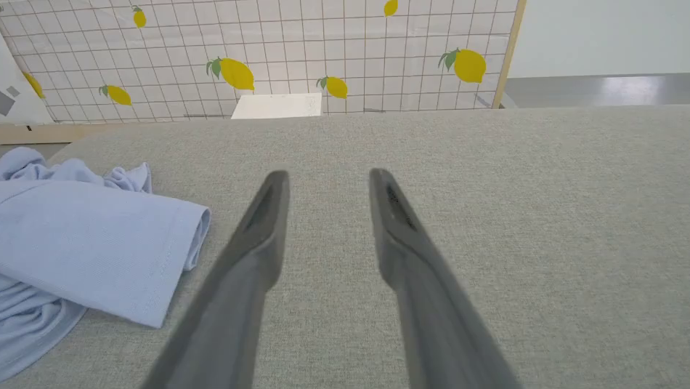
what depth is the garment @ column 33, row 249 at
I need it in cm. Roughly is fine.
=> Maybe 20 cm.
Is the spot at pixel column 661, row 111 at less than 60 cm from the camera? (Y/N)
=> Y
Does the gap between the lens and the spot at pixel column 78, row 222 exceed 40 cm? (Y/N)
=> N
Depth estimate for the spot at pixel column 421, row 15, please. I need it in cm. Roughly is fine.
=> Maybe 81 cm.
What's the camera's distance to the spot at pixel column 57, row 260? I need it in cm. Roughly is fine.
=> It's roughly 20 cm from the lens.
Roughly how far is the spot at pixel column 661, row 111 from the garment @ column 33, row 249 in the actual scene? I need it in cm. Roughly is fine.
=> Around 63 cm.
